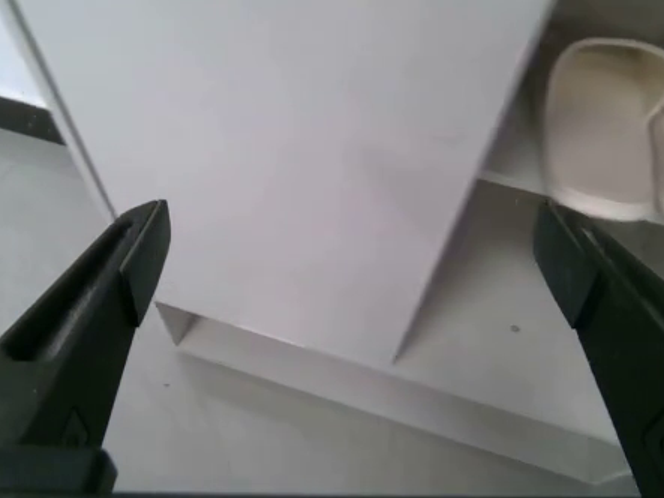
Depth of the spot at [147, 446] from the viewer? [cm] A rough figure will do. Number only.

54

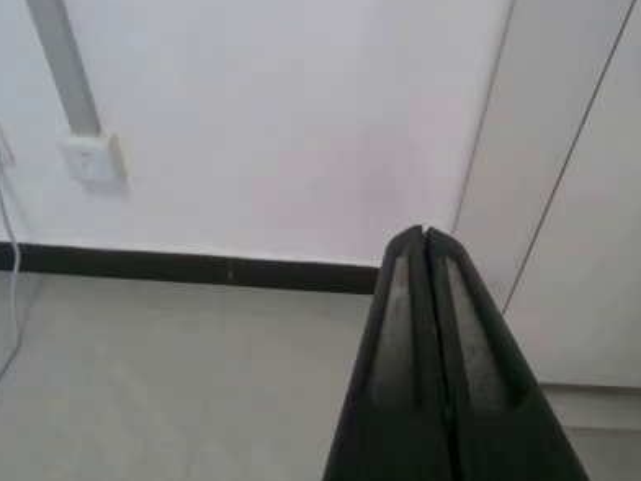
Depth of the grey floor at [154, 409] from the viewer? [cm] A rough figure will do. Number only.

77

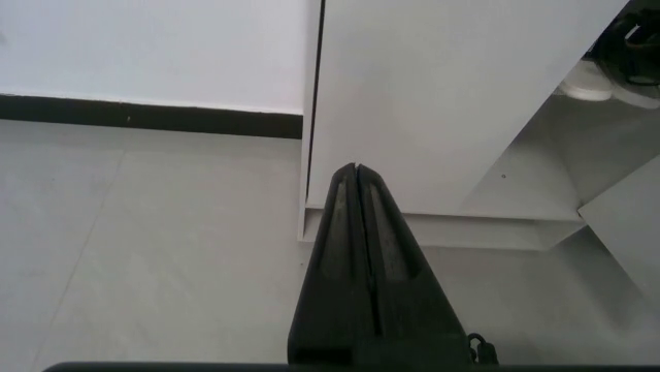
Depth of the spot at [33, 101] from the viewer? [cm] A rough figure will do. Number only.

63

